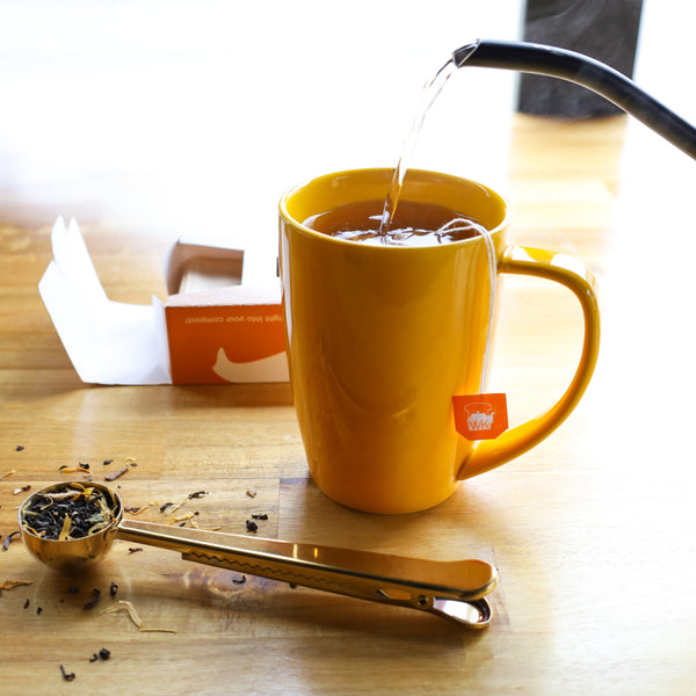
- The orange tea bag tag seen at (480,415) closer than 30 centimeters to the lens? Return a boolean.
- false
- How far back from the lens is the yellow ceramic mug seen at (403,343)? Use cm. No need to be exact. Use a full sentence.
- The yellow ceramic mug seen at (403,343) sits 50 centimeters from the camera.
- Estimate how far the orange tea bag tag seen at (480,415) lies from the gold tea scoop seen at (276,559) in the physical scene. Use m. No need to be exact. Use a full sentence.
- The real-world distance between the gold tea scoop seen at (276,559) and the orange tea bag tag seen at (480,415) is approximately 0.10 meters.
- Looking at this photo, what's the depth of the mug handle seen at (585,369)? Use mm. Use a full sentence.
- In this image, the depth of the mug handle seen at (585,369) is roughly 518 millimeters.
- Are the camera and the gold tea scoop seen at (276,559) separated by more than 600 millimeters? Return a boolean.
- false
